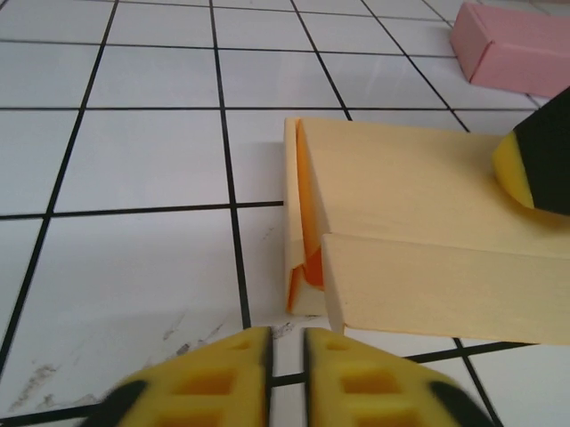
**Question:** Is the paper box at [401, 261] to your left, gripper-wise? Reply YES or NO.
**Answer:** NO

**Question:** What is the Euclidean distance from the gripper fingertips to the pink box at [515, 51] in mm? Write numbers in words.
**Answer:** Three hundred sixty millimetres

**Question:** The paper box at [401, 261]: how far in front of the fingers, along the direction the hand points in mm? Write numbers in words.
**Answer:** Thirty millimetres

